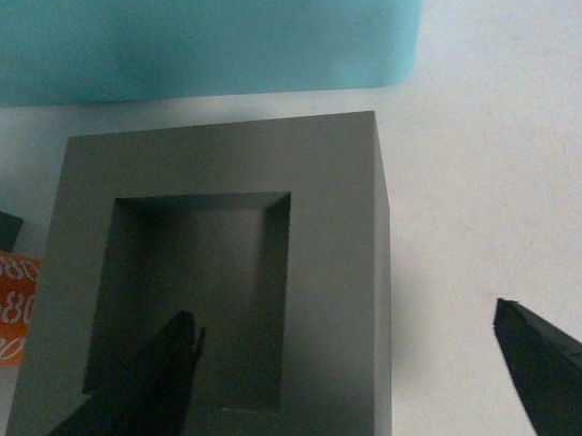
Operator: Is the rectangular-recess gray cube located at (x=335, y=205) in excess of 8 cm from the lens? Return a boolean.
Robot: True
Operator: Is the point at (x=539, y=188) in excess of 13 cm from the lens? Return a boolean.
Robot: True
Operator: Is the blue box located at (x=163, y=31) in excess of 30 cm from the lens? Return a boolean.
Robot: False
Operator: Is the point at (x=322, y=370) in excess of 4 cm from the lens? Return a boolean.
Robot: True
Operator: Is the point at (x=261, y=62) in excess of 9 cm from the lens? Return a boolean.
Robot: True
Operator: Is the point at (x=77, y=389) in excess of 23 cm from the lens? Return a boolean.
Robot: False
